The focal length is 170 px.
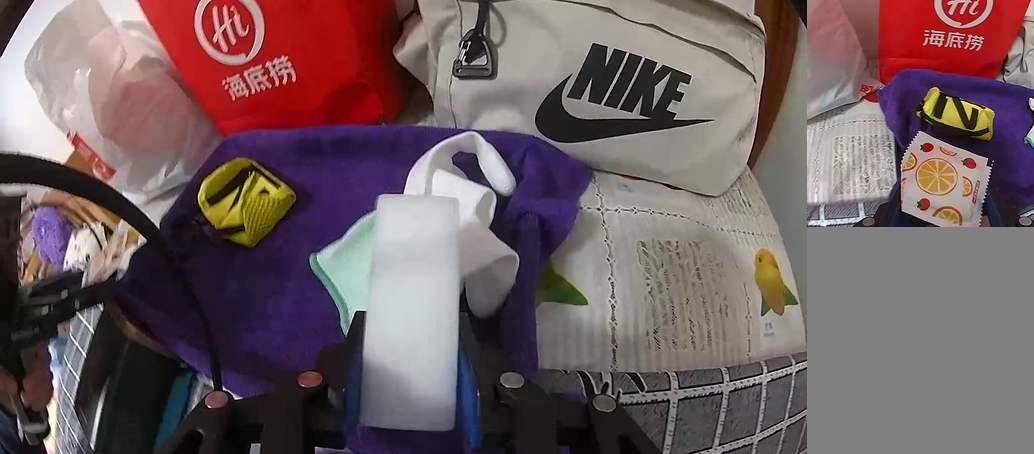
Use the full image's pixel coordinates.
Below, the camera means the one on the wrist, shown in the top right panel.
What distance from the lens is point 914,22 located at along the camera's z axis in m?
0.22

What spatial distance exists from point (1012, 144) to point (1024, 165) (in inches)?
1.46

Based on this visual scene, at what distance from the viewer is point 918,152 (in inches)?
4.57

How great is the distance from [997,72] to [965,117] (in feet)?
0.50

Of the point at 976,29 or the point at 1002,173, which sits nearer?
the point at 1002,173

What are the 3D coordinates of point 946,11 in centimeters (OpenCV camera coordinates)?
(2.9, -14.7, 21.2)

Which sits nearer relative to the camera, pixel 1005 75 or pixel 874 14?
pixel 874 14

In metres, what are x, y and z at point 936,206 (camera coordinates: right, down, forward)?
(0.008, 0.051, 0.085)

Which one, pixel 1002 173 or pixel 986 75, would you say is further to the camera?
pixel 986 75

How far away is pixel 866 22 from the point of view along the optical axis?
0.934ft

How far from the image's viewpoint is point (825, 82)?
0.19m

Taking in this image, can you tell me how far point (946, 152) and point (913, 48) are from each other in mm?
190

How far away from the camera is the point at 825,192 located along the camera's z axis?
15.9cm

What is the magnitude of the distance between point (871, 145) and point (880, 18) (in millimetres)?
174

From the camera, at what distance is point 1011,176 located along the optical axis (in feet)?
0.62

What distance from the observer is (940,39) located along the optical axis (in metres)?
0.24

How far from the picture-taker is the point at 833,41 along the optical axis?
172 mm
